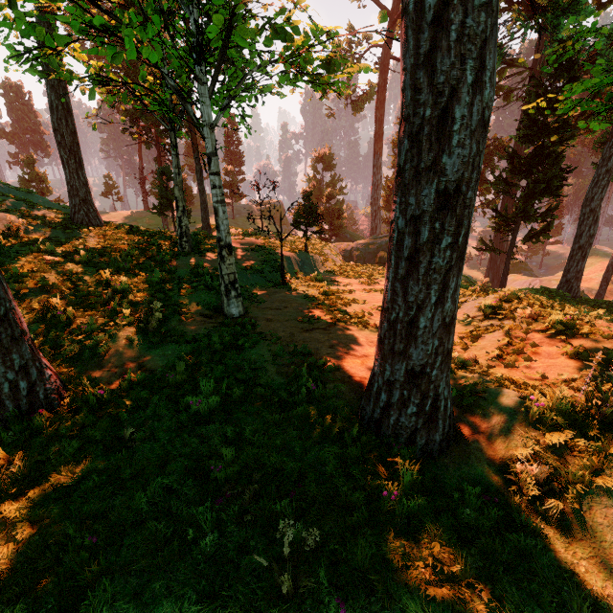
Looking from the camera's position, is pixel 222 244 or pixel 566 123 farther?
pixel 566 123

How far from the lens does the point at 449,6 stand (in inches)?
106

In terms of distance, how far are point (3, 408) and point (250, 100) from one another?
12.4m

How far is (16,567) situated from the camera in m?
2.99

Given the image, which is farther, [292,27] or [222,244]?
[222,244]

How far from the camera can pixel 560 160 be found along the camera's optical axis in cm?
2103

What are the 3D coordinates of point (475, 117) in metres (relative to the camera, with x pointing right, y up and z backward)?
(1.63, 1.82, -2.95)

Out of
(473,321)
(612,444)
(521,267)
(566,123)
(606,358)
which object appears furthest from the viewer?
(521,267)

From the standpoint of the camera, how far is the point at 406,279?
11.9 feet

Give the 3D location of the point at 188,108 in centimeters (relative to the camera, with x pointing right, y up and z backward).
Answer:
(-281, 469, -727)

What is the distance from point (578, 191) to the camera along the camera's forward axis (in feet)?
237

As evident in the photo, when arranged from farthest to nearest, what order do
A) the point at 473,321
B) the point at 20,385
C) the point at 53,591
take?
the point at 473,321 > the point at 20,385 > the point at 53,591

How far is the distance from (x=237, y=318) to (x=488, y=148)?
41211mm

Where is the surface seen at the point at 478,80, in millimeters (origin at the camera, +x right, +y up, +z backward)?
(1603, 2103, -2857)

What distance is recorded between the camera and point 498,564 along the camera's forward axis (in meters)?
2.93

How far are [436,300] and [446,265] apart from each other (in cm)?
42

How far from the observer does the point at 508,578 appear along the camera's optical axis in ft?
9.17

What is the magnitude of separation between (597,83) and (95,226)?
718 inches

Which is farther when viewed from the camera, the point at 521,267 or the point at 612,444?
the point at 521,267

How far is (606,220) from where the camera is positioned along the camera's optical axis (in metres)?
77.3

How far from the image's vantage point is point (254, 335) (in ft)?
25.9

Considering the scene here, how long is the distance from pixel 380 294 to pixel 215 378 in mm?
8648

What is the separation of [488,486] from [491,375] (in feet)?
8.78
